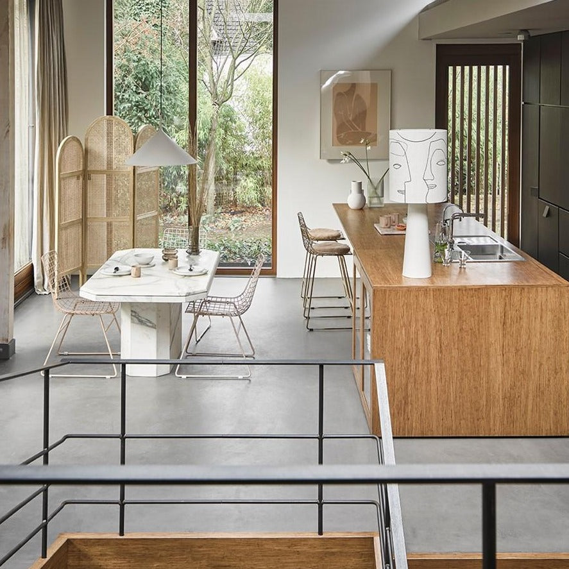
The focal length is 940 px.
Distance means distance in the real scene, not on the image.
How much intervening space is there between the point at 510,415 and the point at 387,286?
3.38 feet

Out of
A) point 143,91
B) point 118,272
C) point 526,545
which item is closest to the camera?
point 526,545

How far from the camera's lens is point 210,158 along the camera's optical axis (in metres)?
10.6

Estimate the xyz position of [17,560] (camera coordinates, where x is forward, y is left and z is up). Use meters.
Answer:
(3.91, 1.11, -1.15)

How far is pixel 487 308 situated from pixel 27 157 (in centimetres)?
564

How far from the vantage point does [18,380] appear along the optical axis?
655 cm

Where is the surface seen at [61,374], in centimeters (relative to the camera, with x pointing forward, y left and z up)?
(670, 159, -64)

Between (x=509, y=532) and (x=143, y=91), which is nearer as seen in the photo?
(x=509, y=532)

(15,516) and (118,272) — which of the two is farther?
(118,272)

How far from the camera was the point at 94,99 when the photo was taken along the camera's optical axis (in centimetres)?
1032

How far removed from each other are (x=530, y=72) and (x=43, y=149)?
486 cm

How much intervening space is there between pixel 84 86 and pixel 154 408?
5.43 metres

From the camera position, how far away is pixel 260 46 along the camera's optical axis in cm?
1044

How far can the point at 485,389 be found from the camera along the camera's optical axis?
17.5 feet

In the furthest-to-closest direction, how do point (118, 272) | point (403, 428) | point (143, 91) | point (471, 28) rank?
point (143, 91) → point (471, 28) → point (118, 272) → point (403, 428)

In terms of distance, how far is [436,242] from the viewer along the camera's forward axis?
598 centimetres

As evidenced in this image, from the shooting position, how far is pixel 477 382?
17.4 ft

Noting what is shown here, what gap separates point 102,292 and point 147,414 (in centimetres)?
97

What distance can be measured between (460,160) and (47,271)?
542 centimetres

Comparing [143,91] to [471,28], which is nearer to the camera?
[471,28]

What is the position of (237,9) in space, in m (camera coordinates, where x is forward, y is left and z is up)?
(10.40, 0.52, 3.04)

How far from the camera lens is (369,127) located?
10.4m

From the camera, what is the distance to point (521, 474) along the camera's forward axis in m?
1.26
